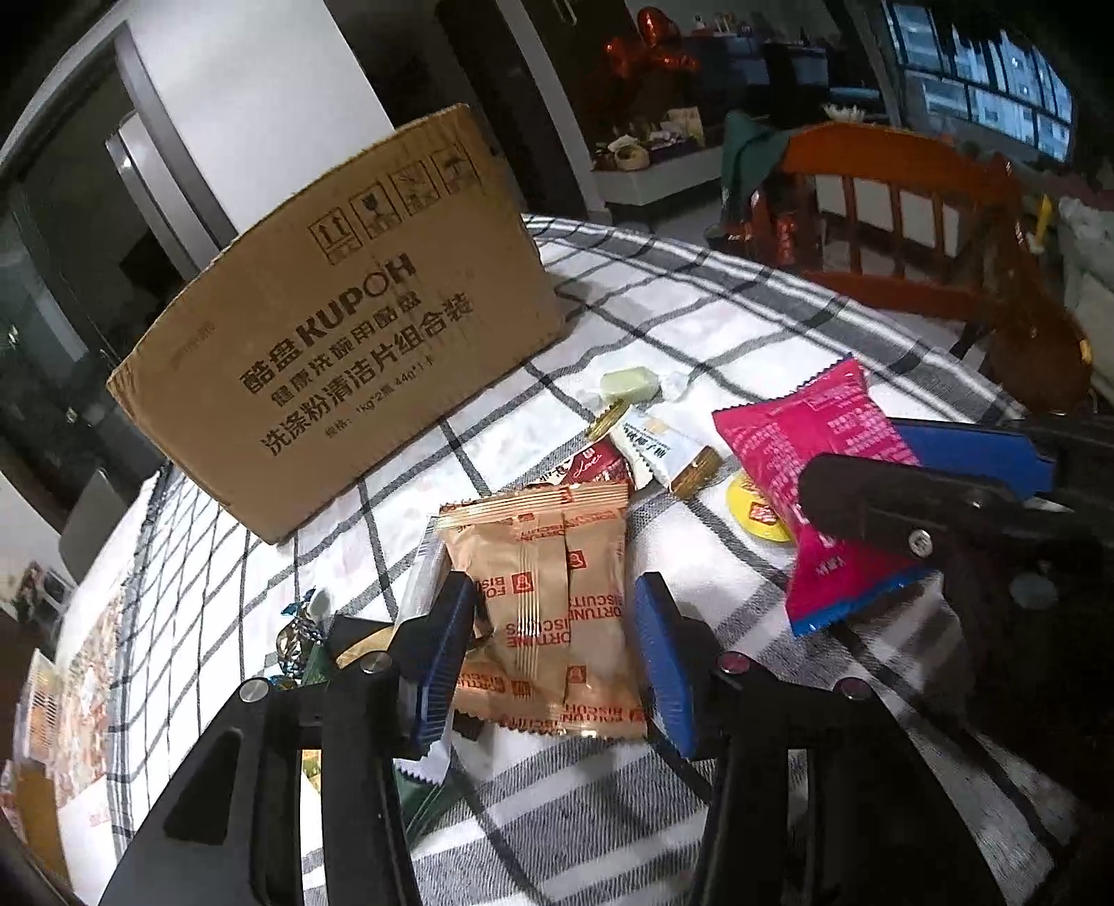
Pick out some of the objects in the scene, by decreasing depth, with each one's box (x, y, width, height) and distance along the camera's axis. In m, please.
- green cloth: [721, 110, 71, 114]; 0.306 m
- pale green wrapped candy: [600, 366, 59, 38]; 0.191 m
- brown cardboard box: [109, 105, 454, 437]; 0.184 m
- red candy wrapper: [542, 437, 89, 48]; 0.158 m
- green cloth: [301, 644, 160, 204]; 0.099 m

